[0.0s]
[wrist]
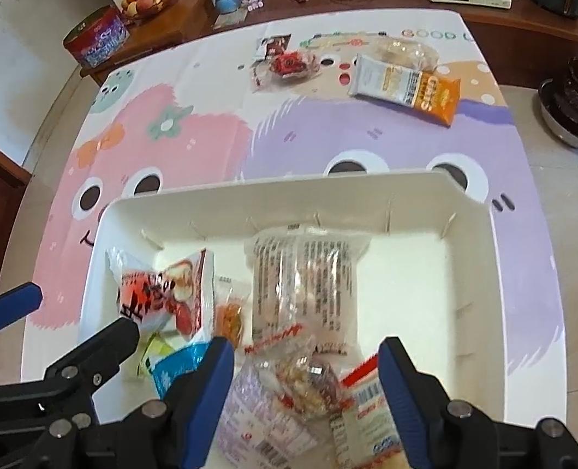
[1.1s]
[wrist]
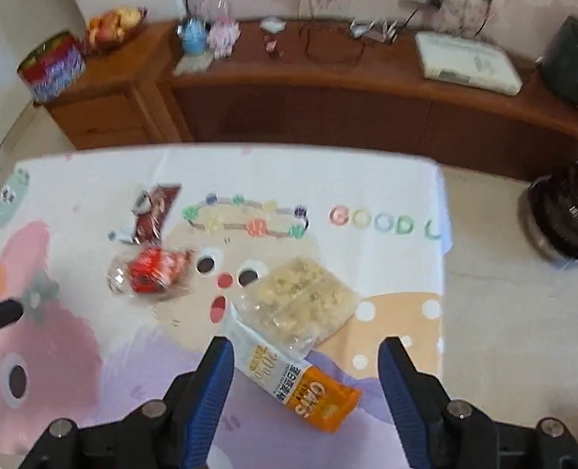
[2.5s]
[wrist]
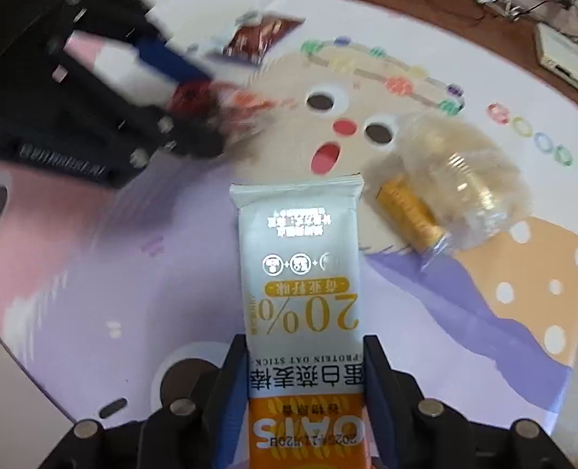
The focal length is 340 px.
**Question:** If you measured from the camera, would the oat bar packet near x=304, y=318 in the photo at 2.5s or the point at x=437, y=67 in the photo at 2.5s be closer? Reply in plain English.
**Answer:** The oat bar packet near x=304, y=318 in the photo at 2.5s.

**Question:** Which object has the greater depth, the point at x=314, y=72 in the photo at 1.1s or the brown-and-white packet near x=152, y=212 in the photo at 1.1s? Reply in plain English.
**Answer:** The point at x=314, y=72 in the photo at 1.1s is further away.

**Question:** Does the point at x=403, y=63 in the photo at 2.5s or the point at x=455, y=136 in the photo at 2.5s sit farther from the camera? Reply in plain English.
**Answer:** It's the point at x=403, y=63 in the photo at 2.5s.

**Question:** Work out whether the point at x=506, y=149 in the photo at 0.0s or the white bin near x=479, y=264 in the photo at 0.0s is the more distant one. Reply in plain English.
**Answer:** Probably the point at x=506, y=149 in the photo at 0.0s.

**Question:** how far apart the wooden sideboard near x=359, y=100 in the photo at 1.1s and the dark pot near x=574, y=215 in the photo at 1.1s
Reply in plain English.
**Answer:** About 78.2 cm.

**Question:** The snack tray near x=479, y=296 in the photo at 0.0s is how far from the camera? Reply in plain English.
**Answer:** Roughly 20.0 cm from the viewpoint.

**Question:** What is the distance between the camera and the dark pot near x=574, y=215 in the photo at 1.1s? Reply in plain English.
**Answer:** 76.4 cm or so.

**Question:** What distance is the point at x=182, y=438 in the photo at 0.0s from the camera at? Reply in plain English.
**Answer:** I'd estimate 6.8 cm.

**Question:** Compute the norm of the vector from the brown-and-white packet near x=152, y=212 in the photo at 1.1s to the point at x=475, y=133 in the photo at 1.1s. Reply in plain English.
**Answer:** Close to 101.4 cm.

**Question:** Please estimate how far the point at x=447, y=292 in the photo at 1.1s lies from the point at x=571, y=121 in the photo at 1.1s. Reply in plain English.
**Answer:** Best guess: 73.8 cm.

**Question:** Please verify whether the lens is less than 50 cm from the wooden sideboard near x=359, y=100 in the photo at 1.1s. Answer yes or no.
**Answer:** No

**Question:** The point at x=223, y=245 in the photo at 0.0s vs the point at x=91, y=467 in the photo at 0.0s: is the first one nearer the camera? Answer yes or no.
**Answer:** No

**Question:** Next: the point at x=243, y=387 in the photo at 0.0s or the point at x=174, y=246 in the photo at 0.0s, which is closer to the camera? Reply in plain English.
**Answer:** The point at x=243, y=387 in the photo at 0.0s is nearer.

